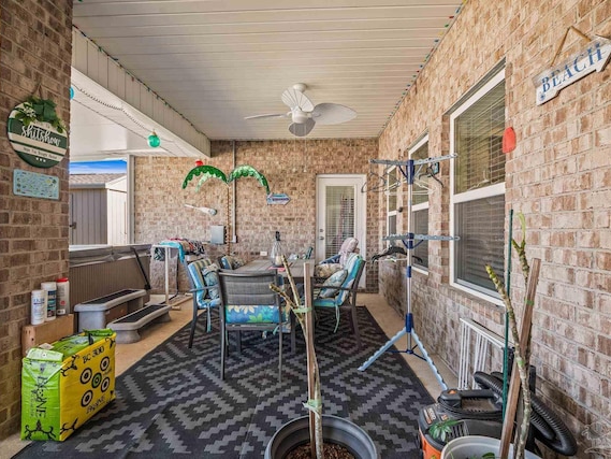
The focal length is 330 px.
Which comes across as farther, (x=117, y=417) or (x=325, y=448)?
(x=117, y=417)

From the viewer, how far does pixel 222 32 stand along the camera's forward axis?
9.41ft

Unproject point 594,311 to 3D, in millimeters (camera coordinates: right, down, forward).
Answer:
(1142, 323, 1337)

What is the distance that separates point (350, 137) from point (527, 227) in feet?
15.5

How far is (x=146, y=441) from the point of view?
1.90m

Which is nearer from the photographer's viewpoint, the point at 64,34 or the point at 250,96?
the point at 64,34

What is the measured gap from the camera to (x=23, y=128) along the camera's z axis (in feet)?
6.41

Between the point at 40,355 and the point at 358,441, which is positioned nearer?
the point at 358,441

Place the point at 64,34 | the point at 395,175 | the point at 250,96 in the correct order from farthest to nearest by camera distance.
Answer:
the point at 395,175 > the point at 250,96 > the point at 64,34

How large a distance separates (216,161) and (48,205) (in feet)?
14.2

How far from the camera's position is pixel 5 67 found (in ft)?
6.10

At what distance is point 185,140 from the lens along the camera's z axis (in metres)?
5.21

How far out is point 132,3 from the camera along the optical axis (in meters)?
2.48

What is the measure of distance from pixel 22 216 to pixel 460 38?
3.35 metres

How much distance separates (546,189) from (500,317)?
838 millimetres

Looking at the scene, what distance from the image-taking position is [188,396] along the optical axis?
2414mm

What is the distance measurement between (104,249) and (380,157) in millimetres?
4566

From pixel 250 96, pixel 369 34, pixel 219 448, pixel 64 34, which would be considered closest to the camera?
pixel 219 448

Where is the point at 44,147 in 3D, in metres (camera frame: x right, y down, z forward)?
(-1.68, -0.53, 2.10)

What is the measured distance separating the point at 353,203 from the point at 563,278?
495 cm

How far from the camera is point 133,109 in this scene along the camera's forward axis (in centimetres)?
383

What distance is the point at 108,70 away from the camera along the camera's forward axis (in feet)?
10.8

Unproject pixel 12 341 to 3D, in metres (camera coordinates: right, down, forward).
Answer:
(-1.71, 0.65, 1.89)
